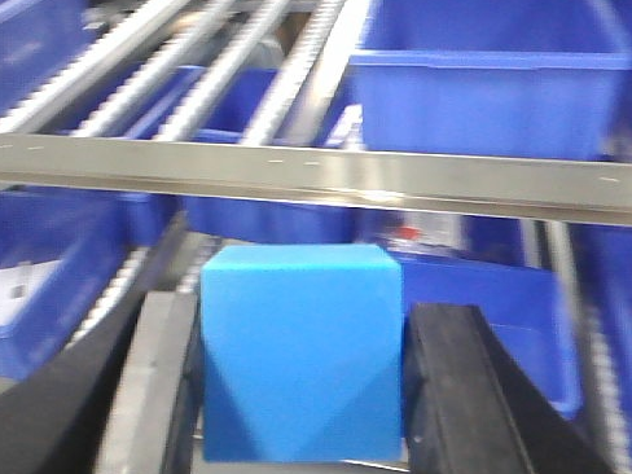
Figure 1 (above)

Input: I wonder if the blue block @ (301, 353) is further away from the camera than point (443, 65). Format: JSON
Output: {"estimate": false}
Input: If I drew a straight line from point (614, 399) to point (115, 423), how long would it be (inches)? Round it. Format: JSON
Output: {"estimate_in": 57}
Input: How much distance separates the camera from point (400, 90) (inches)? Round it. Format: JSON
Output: {"estimate_in": 35}
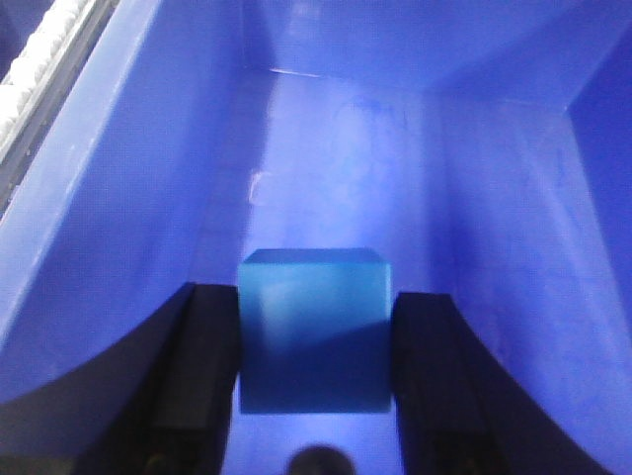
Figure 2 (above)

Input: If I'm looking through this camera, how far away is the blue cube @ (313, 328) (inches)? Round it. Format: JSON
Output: {"estimate_in": 4}
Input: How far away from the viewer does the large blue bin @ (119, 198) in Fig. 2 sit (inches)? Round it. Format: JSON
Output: {"estimate_in": 8}
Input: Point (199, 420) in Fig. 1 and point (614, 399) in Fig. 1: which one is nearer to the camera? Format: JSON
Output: {"estimate": "point (199, 420) in Fig. 1"}
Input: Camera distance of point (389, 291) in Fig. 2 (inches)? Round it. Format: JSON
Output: {"estimate_in": 4}
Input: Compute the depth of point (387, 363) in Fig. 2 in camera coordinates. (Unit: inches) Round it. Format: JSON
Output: {"estimate_in": 4}
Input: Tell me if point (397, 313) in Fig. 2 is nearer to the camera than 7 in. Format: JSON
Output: {"estimate": true}
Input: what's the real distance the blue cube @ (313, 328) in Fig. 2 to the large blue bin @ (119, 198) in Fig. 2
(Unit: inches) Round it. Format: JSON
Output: {"estimate_in": 5}
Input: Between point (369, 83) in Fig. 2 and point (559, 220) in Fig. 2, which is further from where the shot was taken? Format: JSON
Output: {"estimate": "point (369, 83) in Fig. 2"}
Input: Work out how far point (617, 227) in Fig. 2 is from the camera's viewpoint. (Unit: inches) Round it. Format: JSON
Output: {"estimate_in": 14}
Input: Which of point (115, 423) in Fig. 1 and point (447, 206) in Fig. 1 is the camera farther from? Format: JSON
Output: {"estimate": "point (447, 206) in Fig. 1"}
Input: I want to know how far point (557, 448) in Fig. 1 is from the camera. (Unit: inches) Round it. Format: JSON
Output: {"estimate_in": 3}
